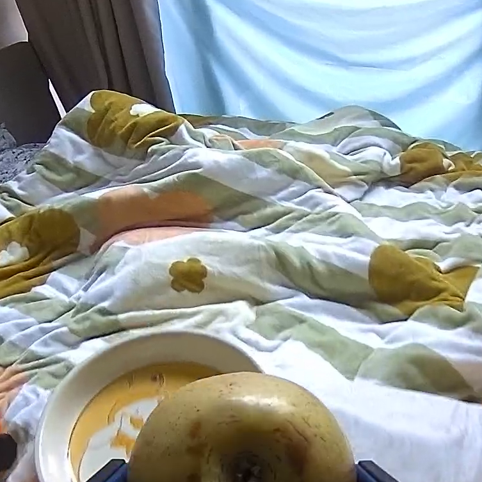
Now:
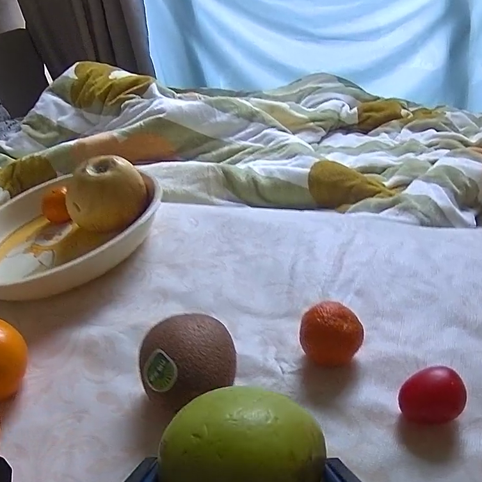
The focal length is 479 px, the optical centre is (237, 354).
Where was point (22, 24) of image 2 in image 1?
[24, 36]
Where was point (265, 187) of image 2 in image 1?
[321, 274]
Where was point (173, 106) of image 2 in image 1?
[210, 160]
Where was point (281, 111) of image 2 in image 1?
[320, 160]
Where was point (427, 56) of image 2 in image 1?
[462, 89]
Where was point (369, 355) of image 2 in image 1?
out of view
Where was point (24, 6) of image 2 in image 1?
[26, 17]
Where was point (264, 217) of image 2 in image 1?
[382, 417]
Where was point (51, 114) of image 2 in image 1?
[67, 153]
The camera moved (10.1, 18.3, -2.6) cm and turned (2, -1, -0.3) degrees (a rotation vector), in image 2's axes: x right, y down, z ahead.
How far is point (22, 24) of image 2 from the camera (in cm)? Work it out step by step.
In image 1: (24, 36)
Lens distortion: too large to triangulate
Depth: about 135.1 cm
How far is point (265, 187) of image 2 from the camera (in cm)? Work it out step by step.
In image 1: (321, 274)
Lens distortion: too large to triangulate
Depth: about 77.7 cm
